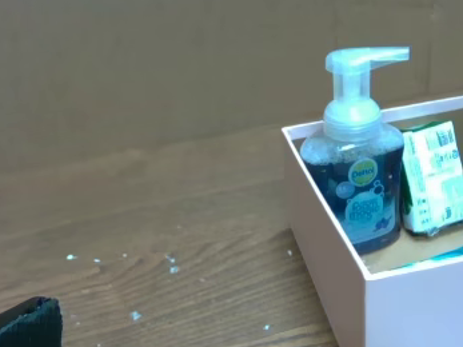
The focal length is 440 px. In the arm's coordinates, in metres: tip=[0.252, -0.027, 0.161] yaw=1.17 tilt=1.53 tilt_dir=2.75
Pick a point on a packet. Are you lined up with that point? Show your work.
Packet: at (432, 179)
Spot straight below the gripper: below the image
Offset right in the image ≈ 0.130 m
Offset up in the image ≈ 0.247 m
Image right, in the arm's axes = (cos(yaw), sin(yaw)) = (cos(1.17), sin(1.17)) = (0.390, 0.921)
Image up, in the arm's axes = (-sin(yaw), cos(yaw)) = (-0.921, 0.390)
Move = offset right × image right + offset up × image up = 0.130 × (0.390, 0.921) + 0.247 × (-0.921, 0.390) = (-0.177, 0.216) m
New position = tip + move = (0.252, -0.027) + (-0.177, 0.216) = (0.075, 0.189) m
Length of the move = √((-0.177)² + 0.216²) = 0.279 m
Lined up (within 0.02 m)? 0.279 ≥ 0.02, so no
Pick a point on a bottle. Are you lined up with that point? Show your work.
Bottle: at (362, 183)
Spot straight below the gripper: below the image
Offset right in the image ≈ 0.064 m
Offset up in the image ≈ 0.215 m
Image right, in the arm's axes = (cos(yaw), sin(yaw)) = (cos(1.17), sin(1.17)) = (0.390, 0.921)
Image up, in the arm's axes = (-sin(yaw), cos(yaw)) = (-0.921, 0.390)
Move = offset right × image right + offset up × image up = 0.064 × (0.390, 0.921) + 0.215 × (-0.921, 0.390) = (-0.173, 0.143) m
New position = tip + move = (0.252, -0.027) + (-0.173, 0.143) = (0.079, 0.116) m
Length of the move = √((-0.173)² + 0.143²) = 0.224 m
Lined up (within 0.02 m)? 0.224 ≥ 0.02, so no
